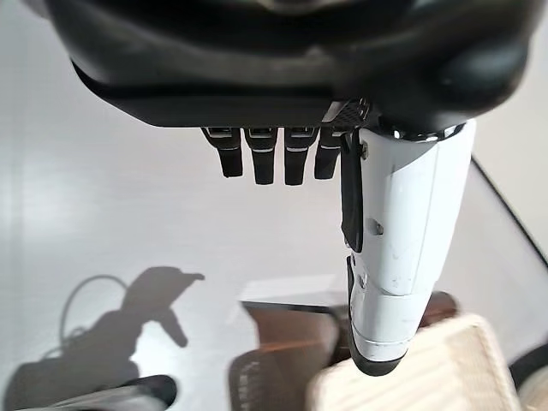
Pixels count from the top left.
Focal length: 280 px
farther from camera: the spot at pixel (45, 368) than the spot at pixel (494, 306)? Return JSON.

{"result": false}

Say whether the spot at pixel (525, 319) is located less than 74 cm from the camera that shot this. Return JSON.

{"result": false}

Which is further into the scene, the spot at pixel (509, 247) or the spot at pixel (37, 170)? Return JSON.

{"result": "spot at pixel (509, 247)"}

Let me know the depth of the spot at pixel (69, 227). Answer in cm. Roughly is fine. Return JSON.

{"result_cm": 57}

